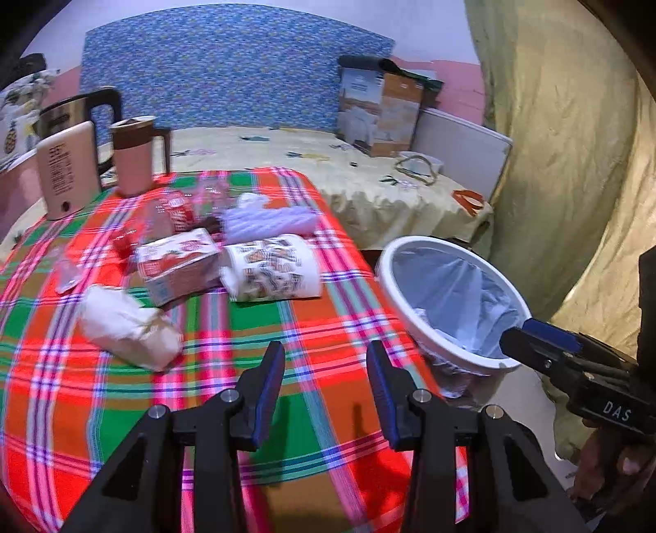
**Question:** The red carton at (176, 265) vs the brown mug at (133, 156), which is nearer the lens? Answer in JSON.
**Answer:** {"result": "red carton"}

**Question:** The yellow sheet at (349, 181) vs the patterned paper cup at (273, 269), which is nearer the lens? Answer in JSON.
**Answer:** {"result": "patterned paper cup"}

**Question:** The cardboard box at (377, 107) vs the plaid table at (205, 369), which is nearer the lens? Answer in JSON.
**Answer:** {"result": "plaid table"}

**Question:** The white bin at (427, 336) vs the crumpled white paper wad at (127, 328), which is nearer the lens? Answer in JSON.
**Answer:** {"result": "crumpled white paper wad"}

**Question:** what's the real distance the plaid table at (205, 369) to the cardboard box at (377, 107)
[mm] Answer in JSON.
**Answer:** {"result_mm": 1316}

